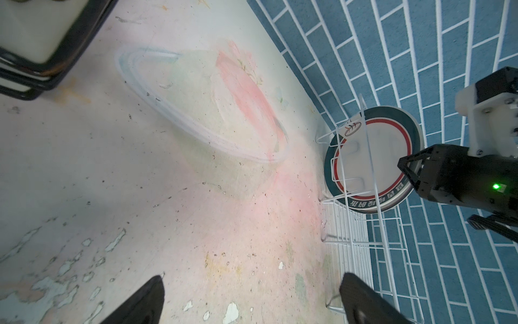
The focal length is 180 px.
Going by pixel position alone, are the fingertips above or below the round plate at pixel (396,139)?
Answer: Below.
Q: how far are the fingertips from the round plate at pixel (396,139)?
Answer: 14.1 inches.
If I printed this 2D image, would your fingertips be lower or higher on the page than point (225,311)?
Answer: Higher.
